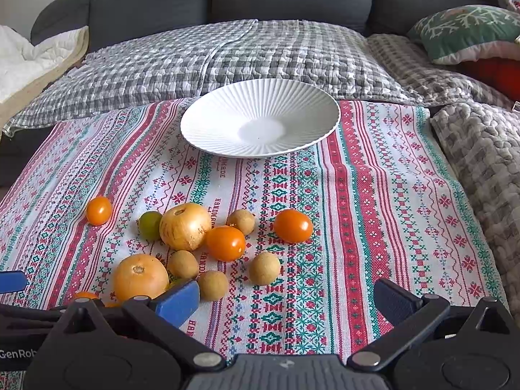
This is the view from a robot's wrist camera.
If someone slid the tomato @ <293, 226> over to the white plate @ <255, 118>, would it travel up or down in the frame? up
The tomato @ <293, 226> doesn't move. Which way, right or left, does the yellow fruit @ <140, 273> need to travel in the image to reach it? right
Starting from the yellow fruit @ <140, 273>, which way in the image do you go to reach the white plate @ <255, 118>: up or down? up
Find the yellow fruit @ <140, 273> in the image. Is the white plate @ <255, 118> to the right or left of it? right
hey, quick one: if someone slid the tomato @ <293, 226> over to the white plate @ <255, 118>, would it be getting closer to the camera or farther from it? farther
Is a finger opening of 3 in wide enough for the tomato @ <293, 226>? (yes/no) yes
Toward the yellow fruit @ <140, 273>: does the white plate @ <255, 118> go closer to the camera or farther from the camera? closer
